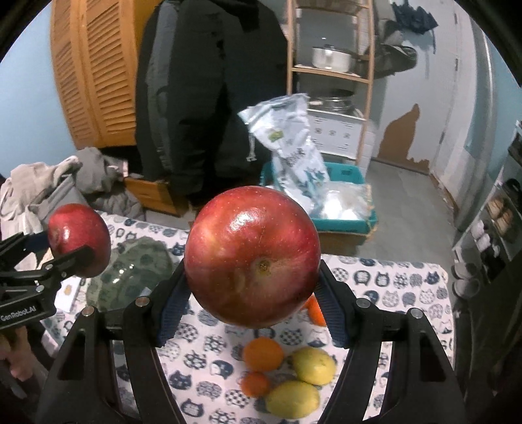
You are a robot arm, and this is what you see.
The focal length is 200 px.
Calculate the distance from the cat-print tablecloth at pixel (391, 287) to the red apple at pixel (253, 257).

around 41.4 cm

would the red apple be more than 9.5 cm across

no

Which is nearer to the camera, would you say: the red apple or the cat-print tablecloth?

the red apple

